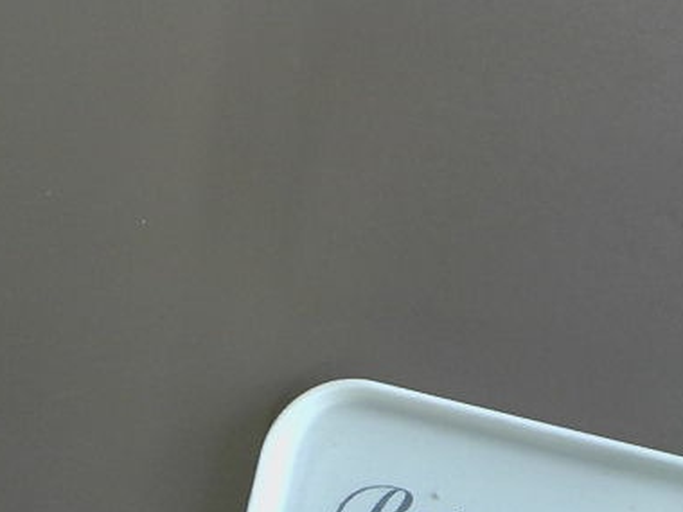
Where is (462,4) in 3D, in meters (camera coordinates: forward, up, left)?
(0.318, 0.099, -0.048)

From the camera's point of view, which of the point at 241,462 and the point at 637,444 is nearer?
the point at 637,444

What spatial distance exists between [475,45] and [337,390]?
0.463ft

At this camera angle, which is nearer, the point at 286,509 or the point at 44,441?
the point at 286,509

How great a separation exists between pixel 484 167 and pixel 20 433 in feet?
0.689

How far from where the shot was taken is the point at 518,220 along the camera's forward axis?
0.308 m

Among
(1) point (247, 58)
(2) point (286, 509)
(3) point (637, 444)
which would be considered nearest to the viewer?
(3) point (637, 444)

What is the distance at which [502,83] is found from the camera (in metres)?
0.313

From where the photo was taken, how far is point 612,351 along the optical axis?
298mm

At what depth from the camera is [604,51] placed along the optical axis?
0.306 meters

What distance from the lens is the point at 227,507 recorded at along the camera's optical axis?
12.69 inches

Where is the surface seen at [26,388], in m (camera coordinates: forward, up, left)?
(0.343, -0.052, 0.125)

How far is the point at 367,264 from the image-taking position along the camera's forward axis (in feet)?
1.044

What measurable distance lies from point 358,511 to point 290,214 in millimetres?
113

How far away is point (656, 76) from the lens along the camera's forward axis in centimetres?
30.1

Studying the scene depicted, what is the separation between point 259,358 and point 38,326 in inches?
3.67

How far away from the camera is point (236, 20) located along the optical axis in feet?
1.107

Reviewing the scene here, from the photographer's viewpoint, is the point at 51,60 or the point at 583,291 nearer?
the point at 583,291

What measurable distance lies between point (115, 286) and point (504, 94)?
0.561 feet

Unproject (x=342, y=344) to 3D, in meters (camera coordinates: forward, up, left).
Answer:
(0.318, -0.033, -0.001)

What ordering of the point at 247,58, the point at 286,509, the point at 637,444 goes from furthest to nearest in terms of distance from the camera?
1. the point at 247,58
2. the point at 286,509
3. the point at 637,444

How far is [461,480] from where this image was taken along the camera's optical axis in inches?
11.93
